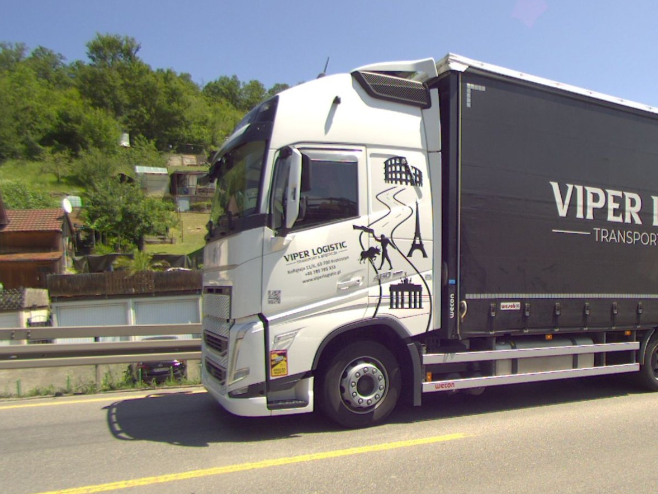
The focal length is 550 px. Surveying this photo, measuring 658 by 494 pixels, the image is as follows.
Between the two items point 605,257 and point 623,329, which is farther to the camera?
point 623,329

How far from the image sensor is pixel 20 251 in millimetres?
33994

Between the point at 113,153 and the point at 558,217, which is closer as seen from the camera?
the point at 558,217

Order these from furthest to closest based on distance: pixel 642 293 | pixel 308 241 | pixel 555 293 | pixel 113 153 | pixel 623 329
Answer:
pixel 113 153 → pixel 623 329 → pixel 642 293 → pixel 555 293 → pixel 308 241

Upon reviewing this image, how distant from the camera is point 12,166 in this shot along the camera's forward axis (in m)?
63.5

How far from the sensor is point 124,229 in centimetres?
4242

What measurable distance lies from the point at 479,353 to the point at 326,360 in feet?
6.22

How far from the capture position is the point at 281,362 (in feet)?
23.1

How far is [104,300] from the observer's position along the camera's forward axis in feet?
86.4

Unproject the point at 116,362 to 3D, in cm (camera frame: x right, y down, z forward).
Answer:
(-329, 177, 918)

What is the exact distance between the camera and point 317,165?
267 inches

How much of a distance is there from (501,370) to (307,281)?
252cm

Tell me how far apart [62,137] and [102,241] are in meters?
39.3

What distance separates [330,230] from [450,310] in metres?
1.64

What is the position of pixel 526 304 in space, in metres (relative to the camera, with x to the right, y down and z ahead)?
(2.45, 0.67, 6.53)

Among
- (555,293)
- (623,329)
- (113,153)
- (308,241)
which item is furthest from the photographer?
(113,153)

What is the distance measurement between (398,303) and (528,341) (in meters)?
2.22

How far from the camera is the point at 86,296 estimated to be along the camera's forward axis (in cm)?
2602

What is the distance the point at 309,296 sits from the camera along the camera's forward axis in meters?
6.17

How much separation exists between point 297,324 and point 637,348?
4.87 meters

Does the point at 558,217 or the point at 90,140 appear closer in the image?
the point at 558,217

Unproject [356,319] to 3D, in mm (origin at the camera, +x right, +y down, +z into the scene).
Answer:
(307, 752, 5914)

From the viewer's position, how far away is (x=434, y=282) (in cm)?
616
